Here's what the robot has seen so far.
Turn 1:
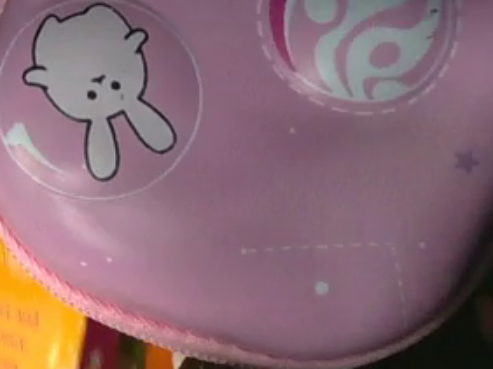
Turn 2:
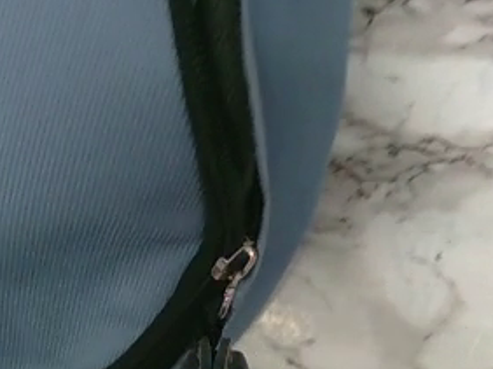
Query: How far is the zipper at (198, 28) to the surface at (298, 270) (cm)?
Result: 10.5
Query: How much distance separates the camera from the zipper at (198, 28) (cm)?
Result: 15.9
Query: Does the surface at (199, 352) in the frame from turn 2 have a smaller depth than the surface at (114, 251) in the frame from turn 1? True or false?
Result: false
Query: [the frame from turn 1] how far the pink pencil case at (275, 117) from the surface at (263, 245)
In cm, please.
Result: 2.1
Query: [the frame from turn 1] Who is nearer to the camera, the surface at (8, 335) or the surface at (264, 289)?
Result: surface at (264, 289)
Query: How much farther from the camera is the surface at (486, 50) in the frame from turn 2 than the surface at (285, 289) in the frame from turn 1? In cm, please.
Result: 10.8
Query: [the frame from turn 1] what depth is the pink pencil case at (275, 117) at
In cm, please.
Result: 11.3
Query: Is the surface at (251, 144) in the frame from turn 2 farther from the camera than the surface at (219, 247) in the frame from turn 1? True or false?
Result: true
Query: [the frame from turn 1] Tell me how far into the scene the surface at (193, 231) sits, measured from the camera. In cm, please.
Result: 11.0
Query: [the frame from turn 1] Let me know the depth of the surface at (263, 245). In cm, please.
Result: 11.0
